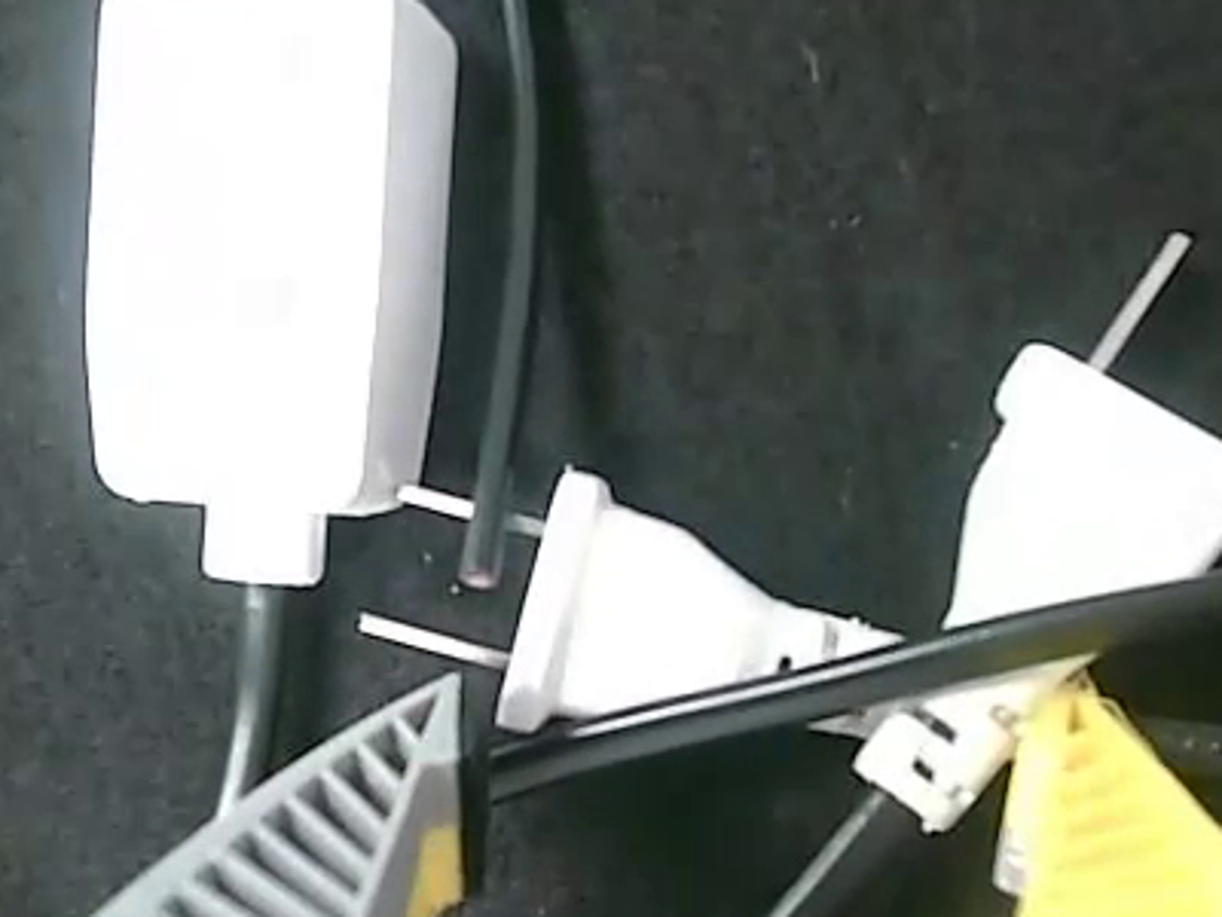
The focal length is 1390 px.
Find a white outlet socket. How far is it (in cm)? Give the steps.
Location: (267, 233)
Endpoints: (87, 261), (444, 277)
Apparent size = sqrt((444 - 87)^2 + (277 - 261)^2) = 357 px
Physical size: about 3.4 cm
Depth = focal length * physical size / apparent size = 1390 * 3.4 / 357 = 13.2 cm
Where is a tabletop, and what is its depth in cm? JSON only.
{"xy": [976, 32], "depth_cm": 13.0}
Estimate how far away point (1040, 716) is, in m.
0.118
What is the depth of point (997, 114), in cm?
12.9
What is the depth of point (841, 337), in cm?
13.1
